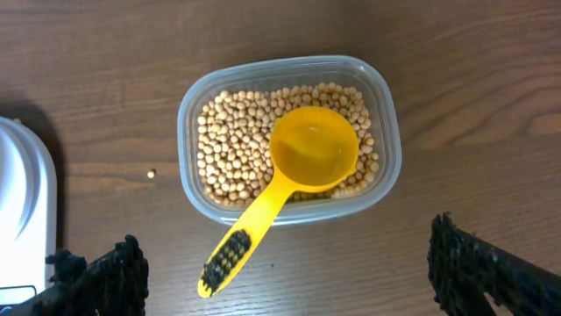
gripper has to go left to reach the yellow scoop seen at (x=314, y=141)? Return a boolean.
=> false
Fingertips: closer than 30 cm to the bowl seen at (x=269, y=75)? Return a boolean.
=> true
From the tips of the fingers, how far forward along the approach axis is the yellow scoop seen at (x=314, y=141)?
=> 13.4 cm
